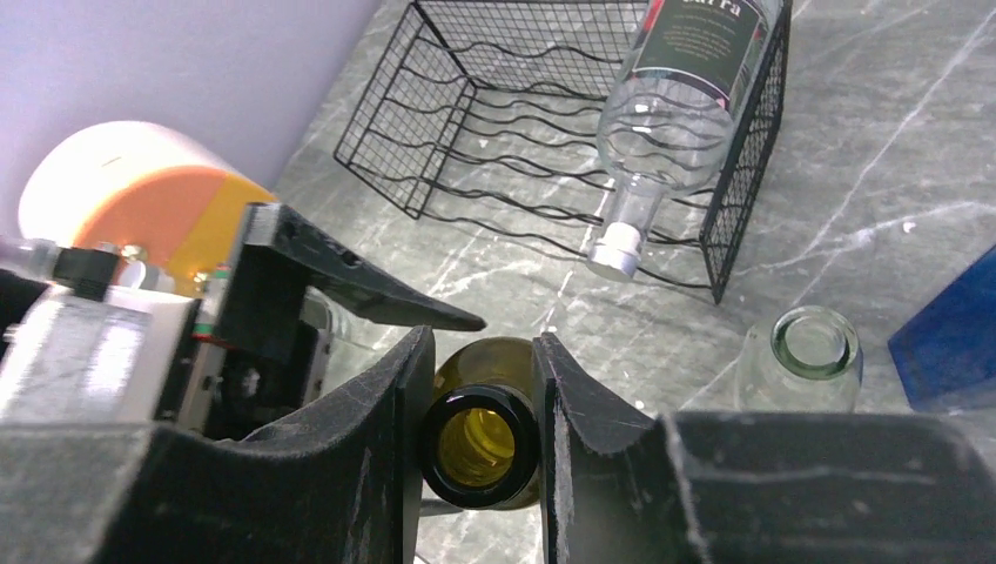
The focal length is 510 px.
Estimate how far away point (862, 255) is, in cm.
42.5
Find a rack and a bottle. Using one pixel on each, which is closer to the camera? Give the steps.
Rack: pixel (468, 140), depth ≈ 64.6 cm
Bottle: pixel (672, 112), depth ≈ 32.9 cm
Depths: 32.9 < 64.6
Closer to the camera: bottle
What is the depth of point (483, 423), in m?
0.131
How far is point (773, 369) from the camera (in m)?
0.210
